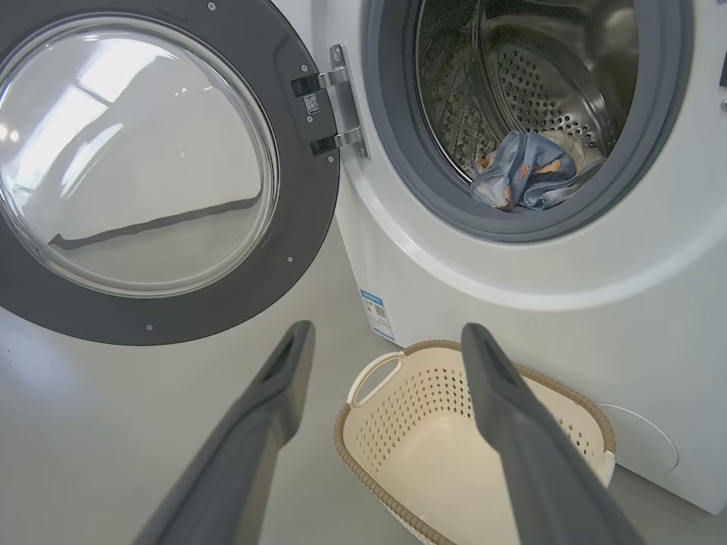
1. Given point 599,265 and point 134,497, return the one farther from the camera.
Point 134,497
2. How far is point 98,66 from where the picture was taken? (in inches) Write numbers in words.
Fourteen inches
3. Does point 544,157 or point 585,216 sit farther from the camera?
Point 544,157
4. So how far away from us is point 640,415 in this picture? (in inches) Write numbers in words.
Fourteen inches
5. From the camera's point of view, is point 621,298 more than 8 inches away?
Yes
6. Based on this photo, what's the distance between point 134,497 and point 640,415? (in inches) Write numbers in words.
Twenty-eight inches
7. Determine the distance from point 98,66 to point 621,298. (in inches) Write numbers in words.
Twenty-one inches
